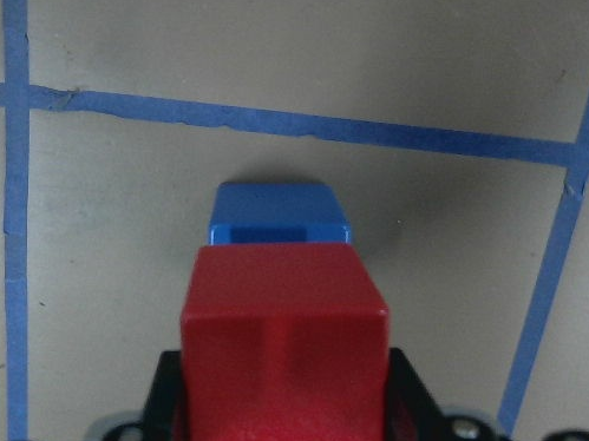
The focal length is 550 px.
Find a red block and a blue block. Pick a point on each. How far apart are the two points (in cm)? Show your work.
Red block: pixel (286, 322), depth ≈ 13.3 cm
Blue block: pixel (252, 211), depth ≈ 19.9 cm
Difference in the image plane ≈ 2.4 cm
Depth difference = 19.9 - 13.3 = 6.6 cm
Straight-line distance = √(difference in the image plane² + depth difference²) = √(2.4² + 6.6²) = 7.0 cm
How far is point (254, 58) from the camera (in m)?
0.22
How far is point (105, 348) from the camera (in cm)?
25.7
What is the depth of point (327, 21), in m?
0.21
